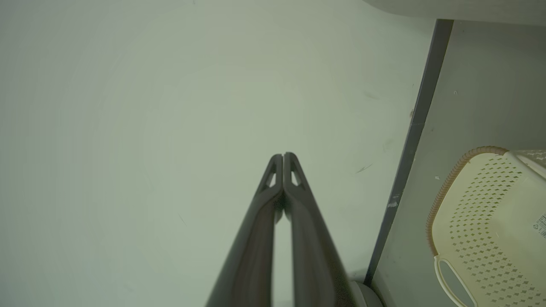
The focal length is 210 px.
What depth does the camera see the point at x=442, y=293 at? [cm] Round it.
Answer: about 63 centimetres
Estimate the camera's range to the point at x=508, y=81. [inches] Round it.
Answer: about 15 inches
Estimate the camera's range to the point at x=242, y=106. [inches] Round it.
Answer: about 21 inches
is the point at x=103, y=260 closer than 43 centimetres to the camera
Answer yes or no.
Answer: no
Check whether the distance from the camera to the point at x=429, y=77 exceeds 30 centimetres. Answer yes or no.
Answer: yes
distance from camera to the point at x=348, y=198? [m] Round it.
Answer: about 0.78 metres
